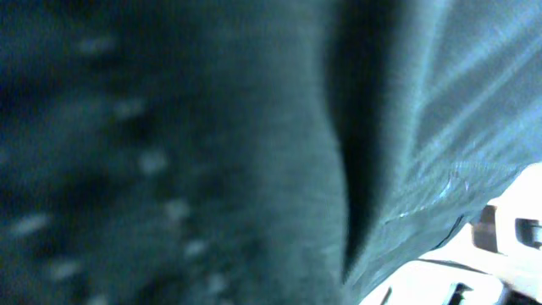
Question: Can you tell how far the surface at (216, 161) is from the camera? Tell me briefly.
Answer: Looks like 7.5 centimeters.

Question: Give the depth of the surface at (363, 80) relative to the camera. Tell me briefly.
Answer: Roughly 10.2 centimeters from the viewpoint.

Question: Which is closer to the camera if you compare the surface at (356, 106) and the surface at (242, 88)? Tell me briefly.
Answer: The surface at (242, 88) is closest.

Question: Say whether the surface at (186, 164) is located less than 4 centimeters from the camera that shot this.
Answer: No.

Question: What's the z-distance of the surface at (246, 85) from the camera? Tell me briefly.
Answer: Approximately 7.3 centimeters.

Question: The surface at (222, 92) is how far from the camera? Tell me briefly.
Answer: The camera is 7.0 centimeters from the surface at (222, 92).

